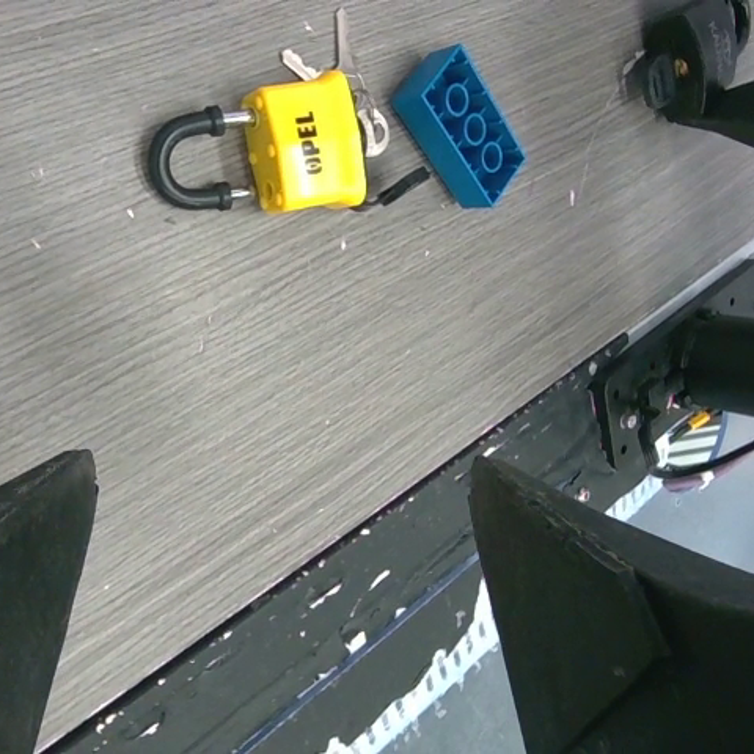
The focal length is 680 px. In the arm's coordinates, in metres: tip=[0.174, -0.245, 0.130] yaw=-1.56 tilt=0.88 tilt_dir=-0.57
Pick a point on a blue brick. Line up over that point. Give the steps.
Blue brick: pixel (442, 101)
Where the gripper would land: (104, 382)
Error right in the image ≈ 0.140 m
Error up in the image ≈ 0.109 m
Image right, in the arm's axes = (cos(yaw), sin(yaw)) = (cos(-1.56), sin(-1.56)) = (0.011, -1.000)
Image up, in the arm's axes = (-sin(yaw), cos(yaw)) = (1.000, 0.011)
Move = error right × image right + error up × image up = 0.140 × (0.011, -1.000) + 0.109 × (1.000, 0.011) = (0.111, -0.139) m
New position = tip + move = (0.174, -0.245) + (0.111, -0.139) = (0.285, -0.384) m
Distance to move = √(0.111² + (-0.139)²) = 0.178 m
Lined up already (within 0.02 m)? 0.178 ≥ 0.02, so no
